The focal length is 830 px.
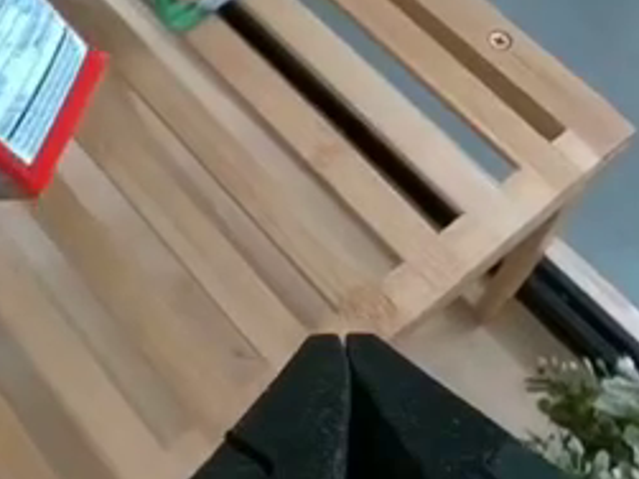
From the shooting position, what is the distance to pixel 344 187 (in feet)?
0.889

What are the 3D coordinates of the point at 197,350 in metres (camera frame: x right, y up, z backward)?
(-0.037, -0.033, -0.244)

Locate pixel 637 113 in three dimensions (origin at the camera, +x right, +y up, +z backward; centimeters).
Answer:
(57.0, 22.8, -151.3)

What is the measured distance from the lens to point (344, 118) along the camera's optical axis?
0.290 meters

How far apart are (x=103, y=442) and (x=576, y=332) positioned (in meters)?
0.272

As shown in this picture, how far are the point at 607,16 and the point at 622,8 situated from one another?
0.040 meters

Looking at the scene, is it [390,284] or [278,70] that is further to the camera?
[278,70]

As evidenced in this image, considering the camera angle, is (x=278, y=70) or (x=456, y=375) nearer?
(x=278, y=70)

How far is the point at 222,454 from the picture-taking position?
71 mm

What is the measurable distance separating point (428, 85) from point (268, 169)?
65 mm

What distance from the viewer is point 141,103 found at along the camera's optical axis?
28.2 centimetres

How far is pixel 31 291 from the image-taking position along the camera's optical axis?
0.249 meters

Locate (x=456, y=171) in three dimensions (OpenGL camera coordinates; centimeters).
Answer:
(4.5, 2.2, -27.6)

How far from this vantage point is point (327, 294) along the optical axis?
0.254m

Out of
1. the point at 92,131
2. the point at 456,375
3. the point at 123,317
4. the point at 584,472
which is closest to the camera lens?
the point at 584,472

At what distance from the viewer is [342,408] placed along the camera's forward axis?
8.1 cm

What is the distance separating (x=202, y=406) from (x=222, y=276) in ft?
0.135

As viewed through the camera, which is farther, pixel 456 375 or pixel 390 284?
pixel 456 375

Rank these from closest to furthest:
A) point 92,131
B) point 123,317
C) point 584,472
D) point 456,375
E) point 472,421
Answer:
point 472,421, point 584,472, point 123,317, point 92,131, point 456,375

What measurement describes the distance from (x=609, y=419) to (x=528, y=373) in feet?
0.622

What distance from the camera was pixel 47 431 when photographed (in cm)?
23.2

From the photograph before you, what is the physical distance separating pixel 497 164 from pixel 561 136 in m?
0.024

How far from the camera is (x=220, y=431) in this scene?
235 millimetres
